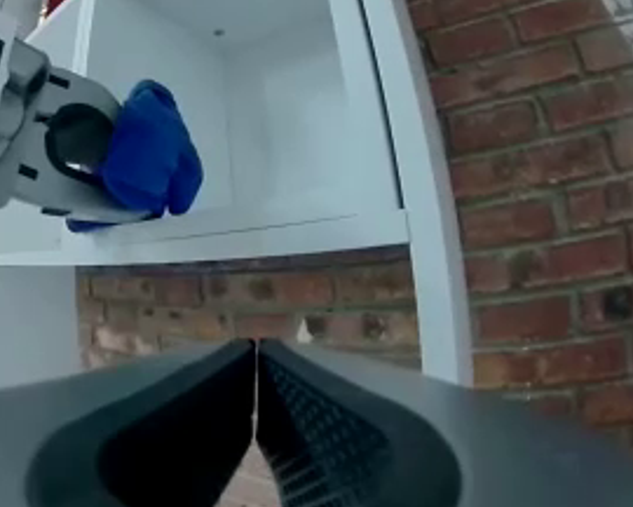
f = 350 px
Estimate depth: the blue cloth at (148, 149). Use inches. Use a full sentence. From the lens, the blue cloth at (148, 149) is about 7.9 inches away.
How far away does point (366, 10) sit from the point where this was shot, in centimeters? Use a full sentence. From where the picture was taken, point (366, 10) is about 16.1 centimeters away.
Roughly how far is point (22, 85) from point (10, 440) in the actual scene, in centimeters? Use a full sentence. The straight-line distance between point (22, 85) and point (10, 440) is 18.6 centimeters.
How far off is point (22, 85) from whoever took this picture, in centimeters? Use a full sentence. Point (22, 85) has a depth from the camera of 13.7 centimeters.
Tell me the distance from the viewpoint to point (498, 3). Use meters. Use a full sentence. Point (498, 3) appears at a camera distance of 0.381 meters.
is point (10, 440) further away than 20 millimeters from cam yes
